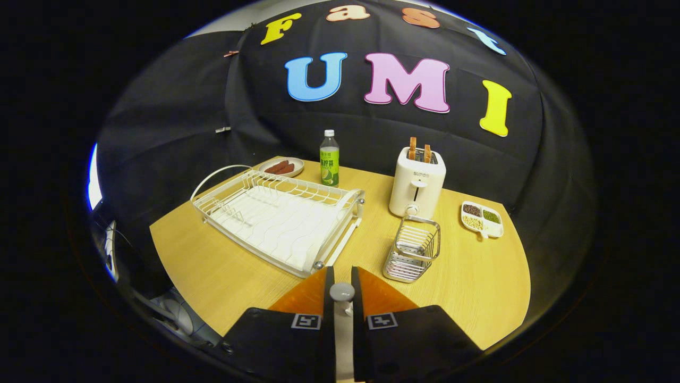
Question: i need the depth for pixel <259, 185>
A rough figure will do. Don't use digits.
Answer: Fifty-eight centimetres.

Question: Could you estimate how far the counter at pixel <478, 277> is from the camera? A rough figure will do. Don't use digits.
Answer: Twenty-four centimetres.

Question: Pixel <440, 156> and pixel <461, 142>: which is further from the camera?
Answer: Pixel <461, 142>.

Question: How much extra distance from the camera does pixel <307, 137> have compared with pixel <313, 258>? A rough figure will do. Don't use digits.
Answer: Fifty-five centimetres.

Question: What's the straight distance from pixel <259, 185> over to the counter at pixel <478, 277>? A rough figure will do. Don't use digits.
Answer: Seventy-two centimetres.

Question: Estimate depth: pixel <253, 110>. A rough figure will do. Don't use digits.
Answer: Seventy-six centimetres.

Question: Find out if pixel <288, 93> is farther than 30 centimetres from the camera
Answer: Yes.

Question: Measure how far pixel <307, 137> and pixel <253, 110> are from each other. A rough figure will do. Don't use digits.
Answer: Forty-one centimetres.

